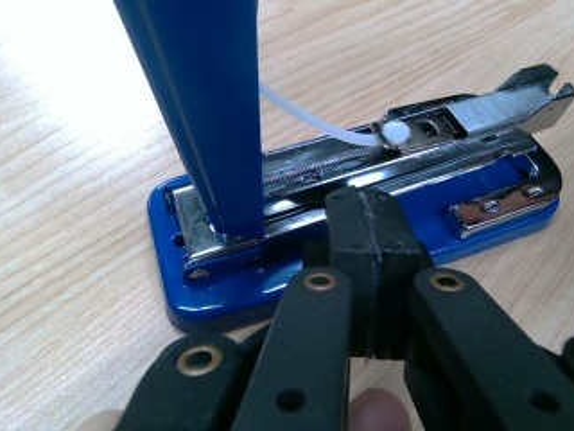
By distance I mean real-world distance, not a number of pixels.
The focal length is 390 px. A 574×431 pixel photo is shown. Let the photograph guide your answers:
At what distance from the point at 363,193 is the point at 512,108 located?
63 mm

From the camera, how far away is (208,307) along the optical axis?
0.334ft

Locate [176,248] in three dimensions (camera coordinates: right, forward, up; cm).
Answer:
(-3.0, 11.0, -0.9)

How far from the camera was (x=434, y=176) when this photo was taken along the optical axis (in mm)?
112

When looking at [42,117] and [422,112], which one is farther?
[42,117]

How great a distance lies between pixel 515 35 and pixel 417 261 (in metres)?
0.202

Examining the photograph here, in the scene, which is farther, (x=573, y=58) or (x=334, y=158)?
(x=573, y=58)

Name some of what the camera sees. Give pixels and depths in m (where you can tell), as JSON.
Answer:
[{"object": "white pusher spring", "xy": [316, 123]}, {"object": "staple magazine", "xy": [442, 135], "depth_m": 0.112}, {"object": "blue stapler", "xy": [424, 219], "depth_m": 0.117}]

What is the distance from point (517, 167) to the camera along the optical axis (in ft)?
0.408

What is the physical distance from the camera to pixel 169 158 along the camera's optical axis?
0.474 ft

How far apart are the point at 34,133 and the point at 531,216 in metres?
0.177

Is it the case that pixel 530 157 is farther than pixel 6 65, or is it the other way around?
pixel 6 65

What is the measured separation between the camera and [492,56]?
18.8 centimetres

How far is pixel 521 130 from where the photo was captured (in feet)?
0.385

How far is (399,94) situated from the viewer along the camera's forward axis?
6.66 inches

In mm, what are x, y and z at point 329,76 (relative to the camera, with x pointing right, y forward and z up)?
(19, 175, 63)

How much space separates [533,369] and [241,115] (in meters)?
0.056

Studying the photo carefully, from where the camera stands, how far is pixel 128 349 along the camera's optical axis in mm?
107
